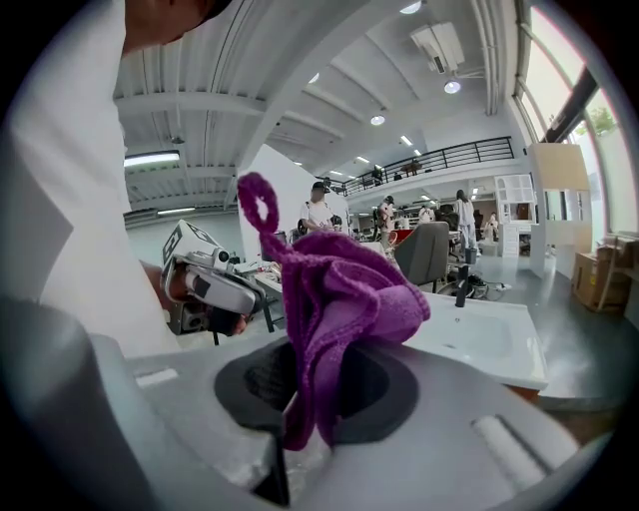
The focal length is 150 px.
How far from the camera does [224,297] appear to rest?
0.488 feet

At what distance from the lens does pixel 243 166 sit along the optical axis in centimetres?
254.2

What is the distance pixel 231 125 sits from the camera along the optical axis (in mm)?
1662

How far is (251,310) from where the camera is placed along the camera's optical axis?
151 millimetres

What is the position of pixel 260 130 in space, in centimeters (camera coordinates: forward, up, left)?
(165.8, 172.4, 84.1)

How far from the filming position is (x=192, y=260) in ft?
0.58

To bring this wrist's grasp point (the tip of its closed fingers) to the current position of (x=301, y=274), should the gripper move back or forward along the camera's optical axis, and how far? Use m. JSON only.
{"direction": "back", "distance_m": 0.038}

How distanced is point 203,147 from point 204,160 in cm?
47.2

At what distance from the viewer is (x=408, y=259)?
0.87 m

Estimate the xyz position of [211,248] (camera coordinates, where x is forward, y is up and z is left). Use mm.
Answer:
(218, 11, 182)

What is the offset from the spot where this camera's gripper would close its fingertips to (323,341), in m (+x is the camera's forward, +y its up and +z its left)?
(-0.041, 0.011, -0.008)

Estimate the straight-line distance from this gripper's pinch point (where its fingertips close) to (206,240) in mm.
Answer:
232

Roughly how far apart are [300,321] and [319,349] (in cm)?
1.7

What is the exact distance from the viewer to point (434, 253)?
86.7cm

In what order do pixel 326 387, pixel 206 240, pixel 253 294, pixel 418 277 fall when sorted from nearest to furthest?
pixel 326 387 < pixel 253 294 < pixel 206 240 < pixel 418 277

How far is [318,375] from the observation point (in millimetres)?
66

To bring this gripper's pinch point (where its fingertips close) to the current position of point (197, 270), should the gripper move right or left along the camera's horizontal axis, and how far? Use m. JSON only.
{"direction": "left", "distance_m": 0.150}

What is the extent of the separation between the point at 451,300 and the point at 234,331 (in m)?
0.84

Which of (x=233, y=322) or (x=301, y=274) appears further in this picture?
(x=233, y=322)

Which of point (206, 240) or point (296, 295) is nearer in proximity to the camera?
point (296, 295)

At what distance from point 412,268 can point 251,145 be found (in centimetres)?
271.1

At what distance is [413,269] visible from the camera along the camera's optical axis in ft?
2.88

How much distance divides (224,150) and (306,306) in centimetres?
343.6

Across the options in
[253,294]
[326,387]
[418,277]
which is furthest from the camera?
[418,277]

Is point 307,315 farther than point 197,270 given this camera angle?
No

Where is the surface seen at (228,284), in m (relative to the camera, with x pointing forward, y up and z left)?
(0.151, -0.034, 0.103)

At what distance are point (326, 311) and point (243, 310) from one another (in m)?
0.12
